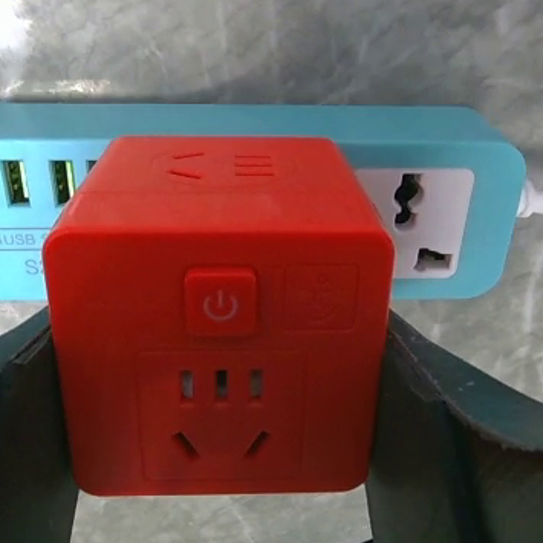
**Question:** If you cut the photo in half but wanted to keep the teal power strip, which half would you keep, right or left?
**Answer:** left

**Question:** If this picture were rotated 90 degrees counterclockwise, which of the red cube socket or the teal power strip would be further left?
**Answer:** the teal power strip

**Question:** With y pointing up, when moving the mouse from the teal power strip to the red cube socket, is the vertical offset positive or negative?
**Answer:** negative

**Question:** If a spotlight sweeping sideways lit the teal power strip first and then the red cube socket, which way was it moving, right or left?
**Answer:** right

